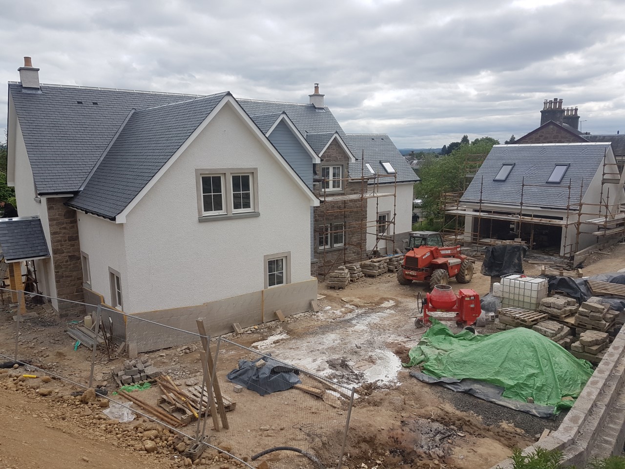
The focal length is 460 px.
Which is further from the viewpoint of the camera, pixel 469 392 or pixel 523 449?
pixel 469 392

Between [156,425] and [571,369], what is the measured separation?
9420 millimetres

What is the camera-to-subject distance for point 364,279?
75.6 ft

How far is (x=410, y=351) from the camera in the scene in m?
12.9

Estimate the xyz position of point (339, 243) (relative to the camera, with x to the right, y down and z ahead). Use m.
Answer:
(1.46, 0.49, 25.06)

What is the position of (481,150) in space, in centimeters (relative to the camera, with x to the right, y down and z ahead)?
(1578, -783, 4281)

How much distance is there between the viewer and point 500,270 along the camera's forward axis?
19109 mm

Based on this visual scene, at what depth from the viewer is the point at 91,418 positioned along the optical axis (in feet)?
27.9

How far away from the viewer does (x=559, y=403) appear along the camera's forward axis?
9.84 m

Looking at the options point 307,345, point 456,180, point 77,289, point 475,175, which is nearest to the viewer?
point 307,345

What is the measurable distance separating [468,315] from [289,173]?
25.1ft

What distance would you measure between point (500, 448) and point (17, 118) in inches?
743

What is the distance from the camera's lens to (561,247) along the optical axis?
26.1m

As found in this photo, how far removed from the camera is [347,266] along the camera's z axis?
23219 millimetres

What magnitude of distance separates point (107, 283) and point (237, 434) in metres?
8.35

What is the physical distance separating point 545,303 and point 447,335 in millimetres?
3578

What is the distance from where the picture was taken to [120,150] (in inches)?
639

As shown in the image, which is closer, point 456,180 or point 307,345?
point 307,345

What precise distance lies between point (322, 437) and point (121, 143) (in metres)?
13.2

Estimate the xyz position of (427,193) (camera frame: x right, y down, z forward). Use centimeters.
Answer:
(1020, -368, 4078)

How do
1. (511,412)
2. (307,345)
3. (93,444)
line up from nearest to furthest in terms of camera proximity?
(93,444) < (511,412) < (307,345)

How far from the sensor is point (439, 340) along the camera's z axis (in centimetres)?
1338

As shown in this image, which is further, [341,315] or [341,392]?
[341,315]
